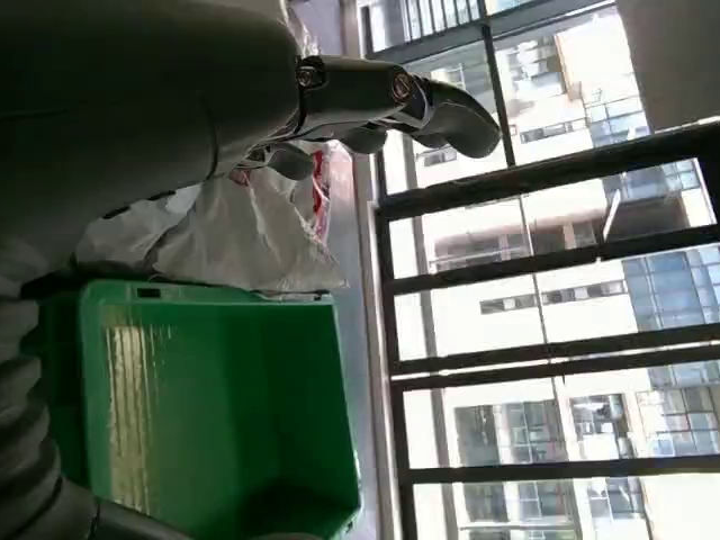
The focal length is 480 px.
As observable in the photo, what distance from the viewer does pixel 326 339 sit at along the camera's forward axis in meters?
0.639

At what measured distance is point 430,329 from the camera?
11.641 ft

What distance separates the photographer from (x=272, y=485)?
630 mm

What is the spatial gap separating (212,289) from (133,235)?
0.094 m

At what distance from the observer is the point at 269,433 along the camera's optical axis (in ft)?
2.114

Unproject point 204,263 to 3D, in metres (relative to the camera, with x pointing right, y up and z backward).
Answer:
(-0.146, 0.006, -0.457)

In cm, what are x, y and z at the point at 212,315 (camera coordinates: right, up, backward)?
(-17.7, -5.5, -58.3)

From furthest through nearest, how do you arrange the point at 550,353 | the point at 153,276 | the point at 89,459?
the point at 550,353 → the point at 153,276 → the point at 89,459

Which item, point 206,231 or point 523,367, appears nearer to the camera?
point 206,231

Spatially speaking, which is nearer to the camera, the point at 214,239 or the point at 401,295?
the point at 214,239

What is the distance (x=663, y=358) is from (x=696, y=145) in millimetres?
1393

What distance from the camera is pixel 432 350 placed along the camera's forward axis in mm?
3510

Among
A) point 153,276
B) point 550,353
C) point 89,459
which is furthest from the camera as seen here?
point 550,353

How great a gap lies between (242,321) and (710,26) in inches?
133.50

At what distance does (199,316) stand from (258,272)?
109mm

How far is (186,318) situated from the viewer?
0.543 meters

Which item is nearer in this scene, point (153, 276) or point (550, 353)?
point (153, 276)

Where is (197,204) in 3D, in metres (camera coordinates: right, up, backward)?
(-0.152, 0.062, -0.456)

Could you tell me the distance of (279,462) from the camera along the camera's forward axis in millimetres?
649

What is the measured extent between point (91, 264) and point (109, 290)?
4.8 centimetres

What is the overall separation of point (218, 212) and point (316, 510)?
0.390m

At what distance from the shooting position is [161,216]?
40.5 cm

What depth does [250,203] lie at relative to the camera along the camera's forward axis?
1.640 ft
